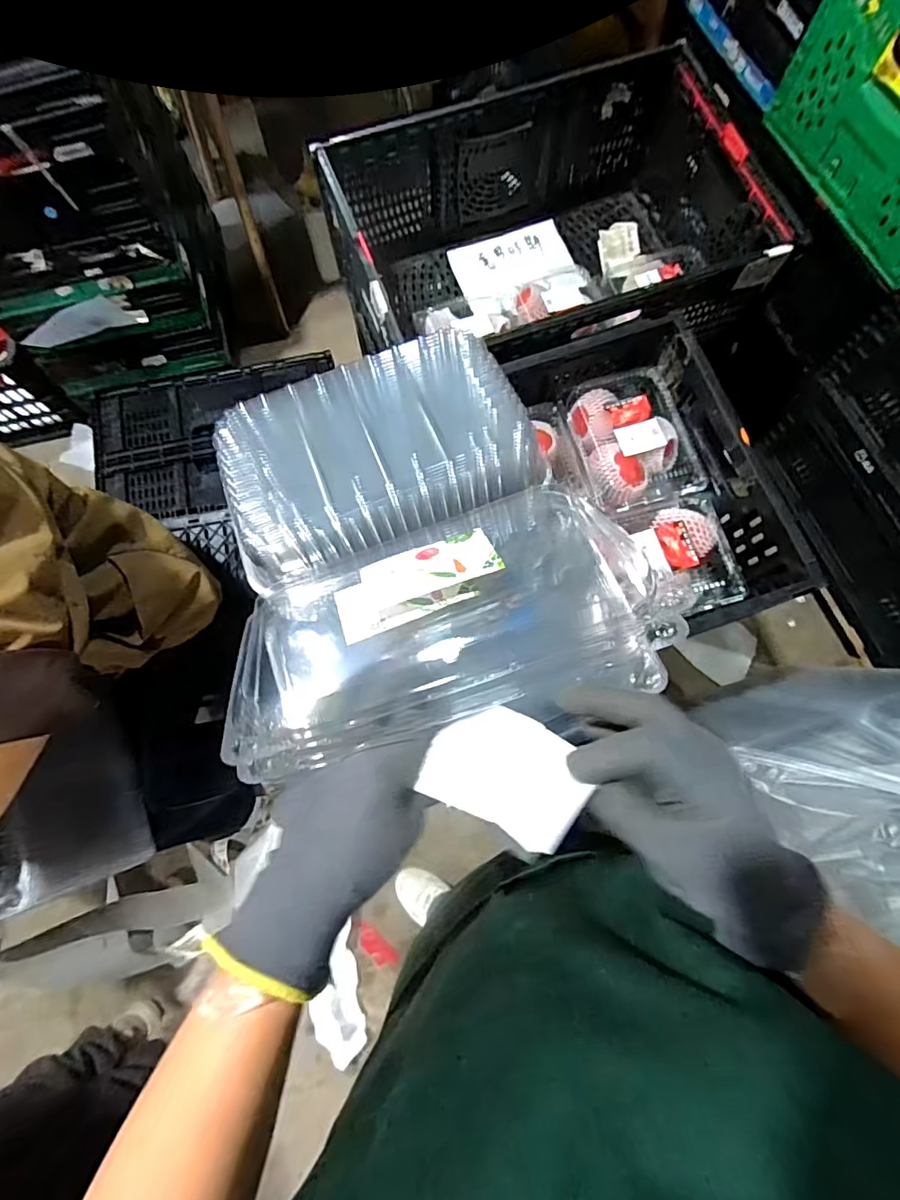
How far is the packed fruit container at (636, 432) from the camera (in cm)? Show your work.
Endpoints: (604, 376), (655, 503)
Physical size ≈ 18.9 cm
Size in the image = sqrt((655 - 604)^2 + (503 - 376)^2) = 137 px
Focal length ≈ 520 px
Depth = focal length * physical size / size in the image = 520 * 18.9 / 137 = 71.7 cm
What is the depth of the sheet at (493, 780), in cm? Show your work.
Endpoints: (435, 736), (580, 815)
Physical size ≈ 9.3 cm
Size in the image = sqrt((580 - 435)^2 + (815 - 736)^2) = 165 px
Depth = focal length * physical size / size in the image = 520 * 9.3 / 165 = 29.3 cm
